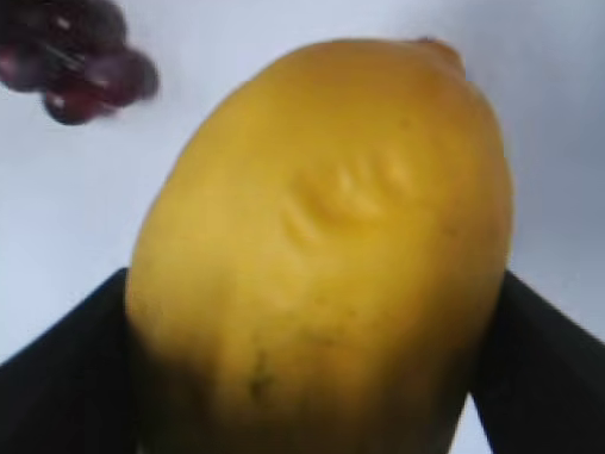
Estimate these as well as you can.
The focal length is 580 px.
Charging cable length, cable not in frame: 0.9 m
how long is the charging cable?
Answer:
The charging cable is 0.9 m long.
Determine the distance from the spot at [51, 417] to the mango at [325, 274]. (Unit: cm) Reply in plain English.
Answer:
Straight-line distance, the spot at [51, 417] to the mango at [325, 274]: 4.1 centimetres.
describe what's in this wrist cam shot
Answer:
A large yellow-orange fruit, likely a mango, fills the view between dark gripper fingers, with a bunch of dark red grapes at the upper left on a pale surface.
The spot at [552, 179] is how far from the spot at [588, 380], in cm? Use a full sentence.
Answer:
The vector from the spot at [588, 380] to the spot at [552, 179] has a length of 11.8 centimetres.
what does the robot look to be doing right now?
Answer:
gripping or picking up a fruit
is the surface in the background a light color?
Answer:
yes, it's whitish
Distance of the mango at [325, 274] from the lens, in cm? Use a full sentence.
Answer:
Seen from the camera, the mango at [325, 274] lies at a depth of 7.7 centimetres.
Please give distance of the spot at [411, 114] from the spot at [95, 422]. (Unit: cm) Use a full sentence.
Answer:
A string stretched from the spot at [411, 114] to the spot at [95, 422] would measure 6.7 centimetres.
